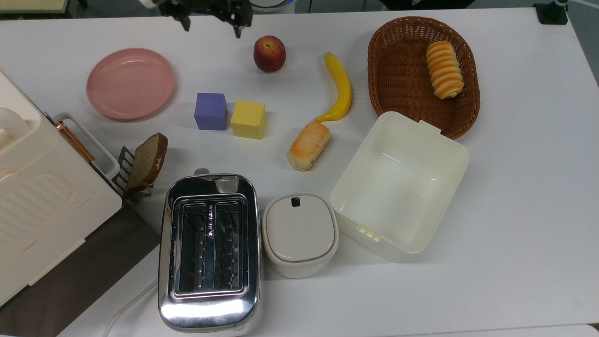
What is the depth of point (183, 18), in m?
0.71
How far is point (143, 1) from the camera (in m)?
0.54
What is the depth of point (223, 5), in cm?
64.8
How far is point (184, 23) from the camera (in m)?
0.72
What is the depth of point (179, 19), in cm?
70.2
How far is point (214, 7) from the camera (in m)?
0.66
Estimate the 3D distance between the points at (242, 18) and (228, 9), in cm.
2.9
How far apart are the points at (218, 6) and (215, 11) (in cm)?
1.1
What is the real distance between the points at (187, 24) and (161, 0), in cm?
18.1
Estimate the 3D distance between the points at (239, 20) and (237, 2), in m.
0.05
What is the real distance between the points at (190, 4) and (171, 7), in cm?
10.4
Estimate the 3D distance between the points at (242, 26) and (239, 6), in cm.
8.1
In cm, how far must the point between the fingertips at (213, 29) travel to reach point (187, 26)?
4.4
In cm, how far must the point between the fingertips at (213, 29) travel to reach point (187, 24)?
4.5
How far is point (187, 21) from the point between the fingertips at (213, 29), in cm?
4.5
